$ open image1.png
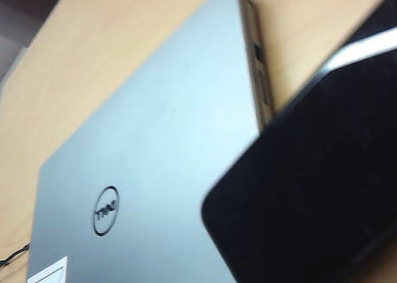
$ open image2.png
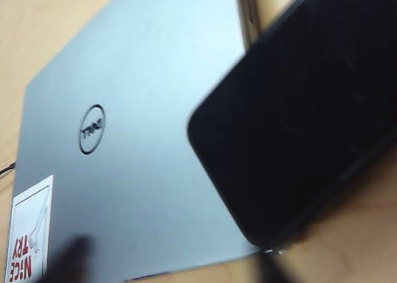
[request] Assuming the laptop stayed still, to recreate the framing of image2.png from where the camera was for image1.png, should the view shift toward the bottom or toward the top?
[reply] toward the bottom
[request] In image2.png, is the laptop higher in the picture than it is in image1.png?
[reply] yes
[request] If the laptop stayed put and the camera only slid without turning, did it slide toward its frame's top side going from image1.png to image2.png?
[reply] no
